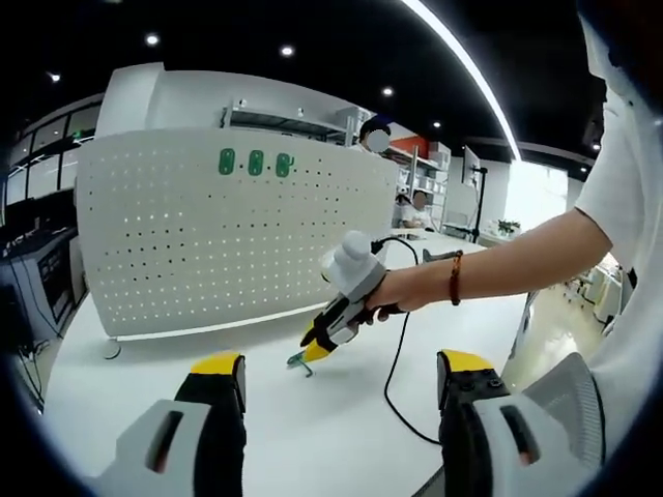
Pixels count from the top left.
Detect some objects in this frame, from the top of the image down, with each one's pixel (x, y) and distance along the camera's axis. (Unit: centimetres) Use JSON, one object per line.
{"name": "metal shelf rack", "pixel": [240, 117], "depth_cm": 184.6}
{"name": "green oval plastic piece", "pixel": [227, 156], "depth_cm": 30.1}
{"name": "green oval plastic piece", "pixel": [256, 158], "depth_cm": 33.2}
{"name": "green oval plastic piece", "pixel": [284, 162], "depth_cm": 36.4}
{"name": "green potted plant", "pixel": [506, 228], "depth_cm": 299.7}
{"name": "white pegboard", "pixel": [189, 229], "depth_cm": 29.9}
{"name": "brown bead bracelet", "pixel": [454, 280], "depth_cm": 23.7}

